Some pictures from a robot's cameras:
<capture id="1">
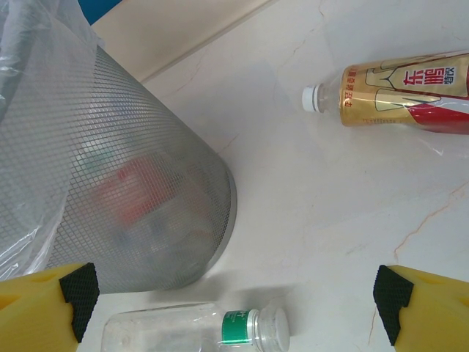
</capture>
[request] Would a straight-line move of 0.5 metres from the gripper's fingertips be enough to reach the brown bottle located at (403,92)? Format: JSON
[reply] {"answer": true}
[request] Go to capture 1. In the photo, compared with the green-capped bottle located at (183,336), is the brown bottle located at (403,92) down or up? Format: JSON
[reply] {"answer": "up"}
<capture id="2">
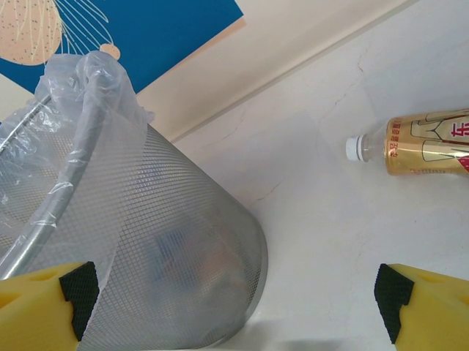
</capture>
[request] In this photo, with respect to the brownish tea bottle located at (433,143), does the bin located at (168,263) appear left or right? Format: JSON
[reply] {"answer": "left"}
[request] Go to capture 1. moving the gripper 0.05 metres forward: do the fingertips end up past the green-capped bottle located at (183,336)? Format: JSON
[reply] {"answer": false}
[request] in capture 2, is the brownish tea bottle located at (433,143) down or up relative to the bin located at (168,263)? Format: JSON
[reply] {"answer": "up"}
